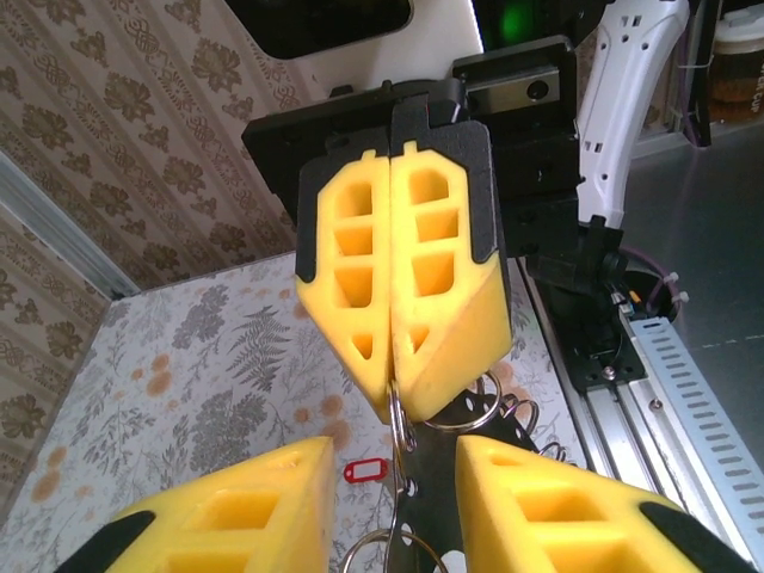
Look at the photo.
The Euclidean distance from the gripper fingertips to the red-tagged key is 42.9cm.
